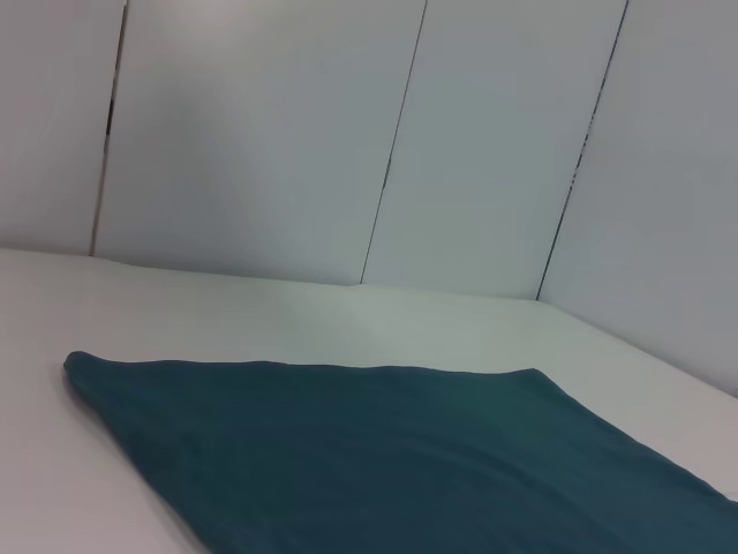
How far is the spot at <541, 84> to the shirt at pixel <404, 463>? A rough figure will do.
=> 765 mm
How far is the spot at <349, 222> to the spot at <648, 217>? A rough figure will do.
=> 469 mm
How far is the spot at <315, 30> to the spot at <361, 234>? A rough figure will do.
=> 295 mm
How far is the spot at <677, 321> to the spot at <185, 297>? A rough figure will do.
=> 716 mm
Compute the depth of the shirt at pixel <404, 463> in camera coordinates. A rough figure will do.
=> 554 mm
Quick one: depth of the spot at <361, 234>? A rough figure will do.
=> 1054 mm
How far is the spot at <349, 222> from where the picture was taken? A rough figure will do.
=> 1038 mm
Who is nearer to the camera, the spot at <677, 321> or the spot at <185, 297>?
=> the spot at <185, 297>
